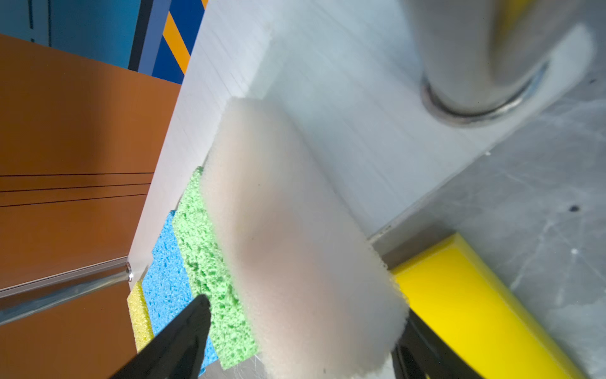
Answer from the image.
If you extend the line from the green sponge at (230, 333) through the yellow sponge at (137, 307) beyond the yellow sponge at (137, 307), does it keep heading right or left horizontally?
Left
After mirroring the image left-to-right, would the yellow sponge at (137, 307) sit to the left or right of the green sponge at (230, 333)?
Right
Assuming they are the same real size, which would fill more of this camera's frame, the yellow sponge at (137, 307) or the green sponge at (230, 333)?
The green sponge
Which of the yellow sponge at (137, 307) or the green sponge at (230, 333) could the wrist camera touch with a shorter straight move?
The green sponge
